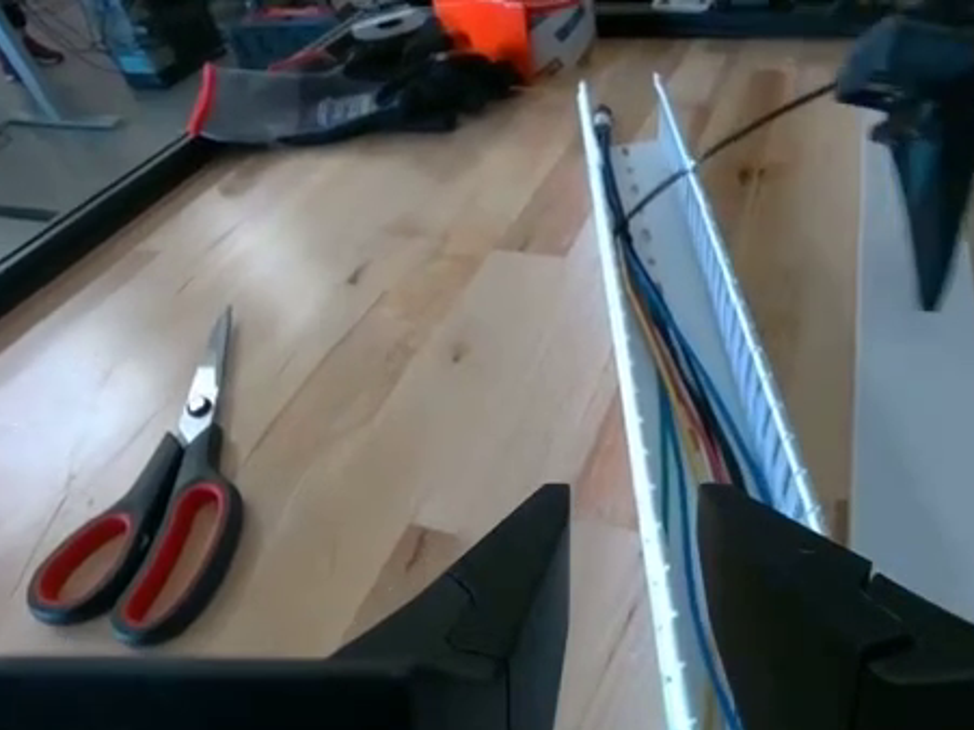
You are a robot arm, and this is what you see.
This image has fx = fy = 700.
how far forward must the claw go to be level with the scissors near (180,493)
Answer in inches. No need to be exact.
6
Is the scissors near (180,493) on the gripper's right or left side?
left
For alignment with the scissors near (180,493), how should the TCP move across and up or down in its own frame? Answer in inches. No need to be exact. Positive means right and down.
-7, 3
